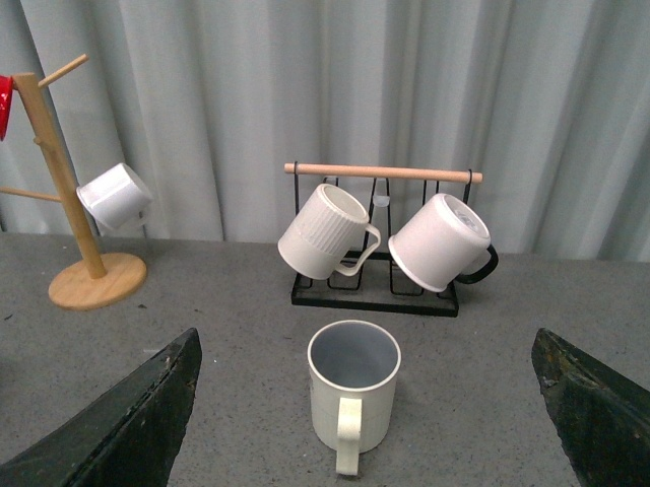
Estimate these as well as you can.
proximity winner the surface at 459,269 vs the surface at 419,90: the surface at 459,269
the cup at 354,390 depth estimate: 31.9 cm
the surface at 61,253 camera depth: 67.0 cm
